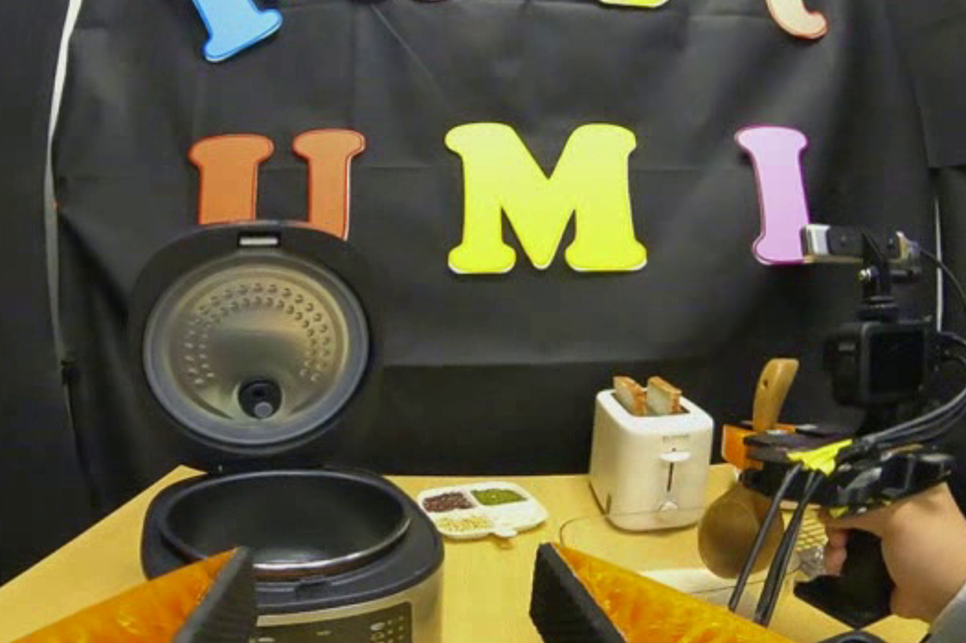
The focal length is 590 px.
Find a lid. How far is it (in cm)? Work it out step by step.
Location: (245, 309)
Endpoints: (139, 351), (375, 334)
Apparent size = sqrt((375 - 139)^2 + (351 - 334)^2) = 237 px
Actual size: about 19.7 cm
Distance from the camera = focal length * actual size / apparent size = 590 * 19.7 / 237 = 49.0 cm
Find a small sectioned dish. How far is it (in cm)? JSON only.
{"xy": [491, 506], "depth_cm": 70.3}
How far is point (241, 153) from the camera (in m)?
0.96
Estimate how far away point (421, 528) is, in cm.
39.5
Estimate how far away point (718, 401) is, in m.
0.86
